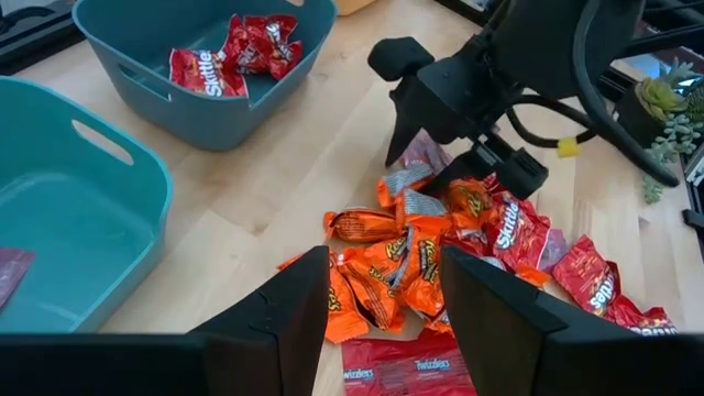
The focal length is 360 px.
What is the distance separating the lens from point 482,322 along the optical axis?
7.9 cm

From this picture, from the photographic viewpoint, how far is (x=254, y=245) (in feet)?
0.933

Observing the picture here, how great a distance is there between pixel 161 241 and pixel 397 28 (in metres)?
0.448

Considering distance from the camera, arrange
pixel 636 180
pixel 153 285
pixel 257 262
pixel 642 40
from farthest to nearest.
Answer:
pixel 642 40, pixel 636 180, pixel 257 262, pixel 153 285

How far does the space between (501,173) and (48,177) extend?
34.3cm

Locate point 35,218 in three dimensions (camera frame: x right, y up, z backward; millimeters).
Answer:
(-222, -11, -245)

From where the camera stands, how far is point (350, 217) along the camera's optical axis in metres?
0.299

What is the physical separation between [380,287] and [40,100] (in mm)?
252

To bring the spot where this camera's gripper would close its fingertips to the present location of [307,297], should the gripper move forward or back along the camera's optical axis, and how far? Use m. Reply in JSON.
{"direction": "back", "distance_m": 0.031}

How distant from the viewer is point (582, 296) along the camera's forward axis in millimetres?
345

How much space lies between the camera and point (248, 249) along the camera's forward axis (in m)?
0.282

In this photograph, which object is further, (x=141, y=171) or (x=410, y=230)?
(x=410, y=230)

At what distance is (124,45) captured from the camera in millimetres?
305

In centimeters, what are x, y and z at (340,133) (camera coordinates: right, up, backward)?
(-1.5, 7.3, -37.7)

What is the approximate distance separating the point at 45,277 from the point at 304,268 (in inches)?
9.35

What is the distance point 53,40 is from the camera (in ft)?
1.047

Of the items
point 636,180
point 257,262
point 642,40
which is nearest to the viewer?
point 257,262

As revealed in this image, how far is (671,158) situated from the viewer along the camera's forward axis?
527 millimetres

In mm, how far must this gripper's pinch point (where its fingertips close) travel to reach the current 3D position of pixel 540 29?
163

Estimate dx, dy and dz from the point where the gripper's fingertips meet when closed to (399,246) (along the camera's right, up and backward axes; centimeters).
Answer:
(2.7, -1.8, -18.9)

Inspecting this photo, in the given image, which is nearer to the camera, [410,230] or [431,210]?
[410,230]

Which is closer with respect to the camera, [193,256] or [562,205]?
[193,256]

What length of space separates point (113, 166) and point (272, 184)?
12.1 centimetres

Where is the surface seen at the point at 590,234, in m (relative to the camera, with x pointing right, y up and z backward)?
(0.271, -0.037, -0.408)

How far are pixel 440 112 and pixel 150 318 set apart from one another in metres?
0.241

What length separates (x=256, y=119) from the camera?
0.317m

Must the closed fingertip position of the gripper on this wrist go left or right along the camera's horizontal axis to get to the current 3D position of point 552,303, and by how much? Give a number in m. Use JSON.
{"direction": "right", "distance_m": 0.029}
